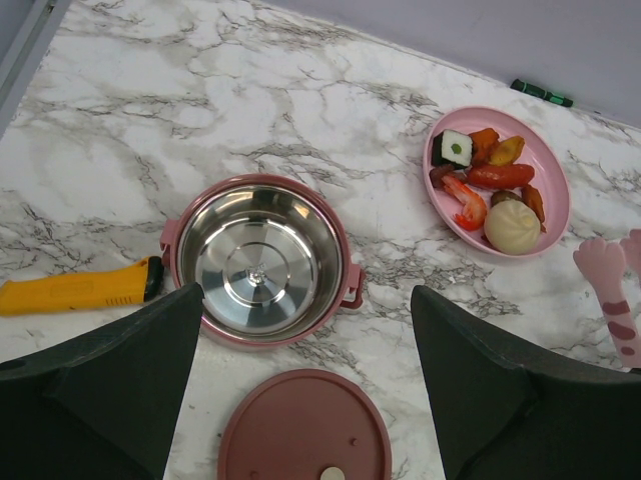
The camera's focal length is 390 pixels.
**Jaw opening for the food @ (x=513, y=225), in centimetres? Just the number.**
5.8

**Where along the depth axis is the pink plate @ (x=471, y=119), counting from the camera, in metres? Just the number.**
0.496

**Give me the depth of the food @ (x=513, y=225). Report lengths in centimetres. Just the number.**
40.5

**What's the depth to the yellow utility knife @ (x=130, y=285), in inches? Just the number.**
12.6

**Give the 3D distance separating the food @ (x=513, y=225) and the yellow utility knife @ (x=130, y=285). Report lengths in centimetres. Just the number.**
36.9

